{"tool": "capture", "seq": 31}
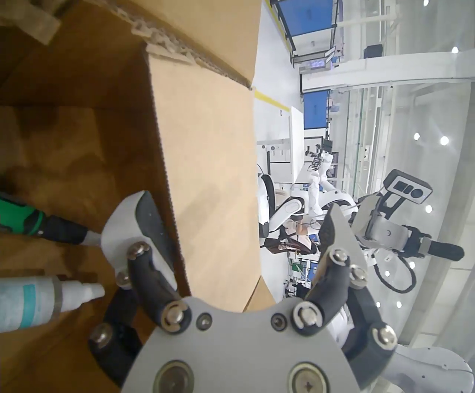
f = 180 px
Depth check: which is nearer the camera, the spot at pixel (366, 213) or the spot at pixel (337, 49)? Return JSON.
{"value": "spot at pixel (366, 213)"}
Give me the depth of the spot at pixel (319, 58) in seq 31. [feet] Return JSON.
{"value_ft": 14.2}
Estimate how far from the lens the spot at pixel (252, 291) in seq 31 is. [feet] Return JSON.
{"value_ft": 0.7}
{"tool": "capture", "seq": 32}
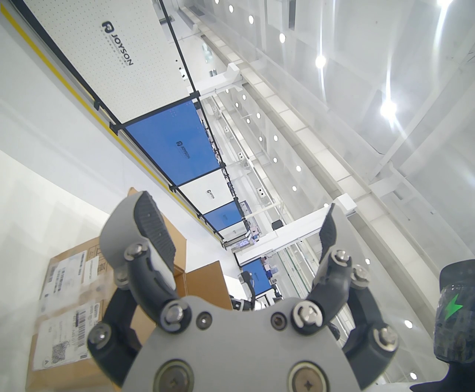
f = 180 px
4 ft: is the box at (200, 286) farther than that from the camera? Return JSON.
{"value": false}
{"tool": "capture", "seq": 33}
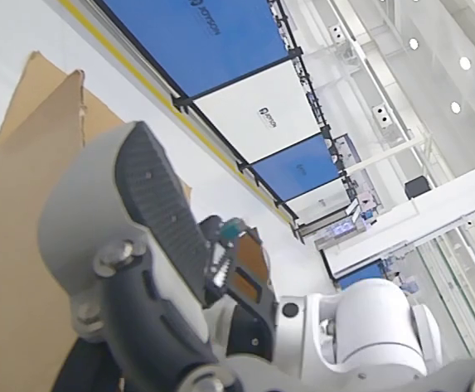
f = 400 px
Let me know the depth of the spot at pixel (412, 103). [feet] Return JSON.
{"value_ft": 23.9}
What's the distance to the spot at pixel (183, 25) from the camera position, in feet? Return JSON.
{"value_ft": 9.3}
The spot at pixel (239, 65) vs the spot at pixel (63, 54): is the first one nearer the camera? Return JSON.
{"value": false}
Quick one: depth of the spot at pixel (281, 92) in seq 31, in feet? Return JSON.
{"value_ft": 11.9}
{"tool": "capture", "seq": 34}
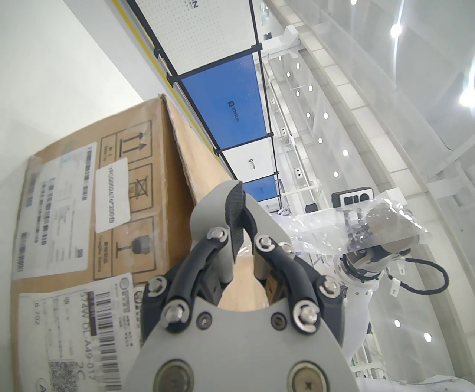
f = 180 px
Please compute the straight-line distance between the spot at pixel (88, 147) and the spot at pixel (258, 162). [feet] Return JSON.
{"value_ft": 11.9}
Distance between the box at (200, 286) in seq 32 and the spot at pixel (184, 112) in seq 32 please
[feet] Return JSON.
{"value_ft": 7.8}
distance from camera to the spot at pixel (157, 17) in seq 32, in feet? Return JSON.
{"value_ft": 4.9}
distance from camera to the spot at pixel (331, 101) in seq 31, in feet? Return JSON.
{"value_ft": 18.0}
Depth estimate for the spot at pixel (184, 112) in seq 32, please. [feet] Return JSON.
{"value_ft": 7.7}
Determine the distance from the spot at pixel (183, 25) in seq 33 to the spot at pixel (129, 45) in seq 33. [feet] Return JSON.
{"value_ft": 1.4}
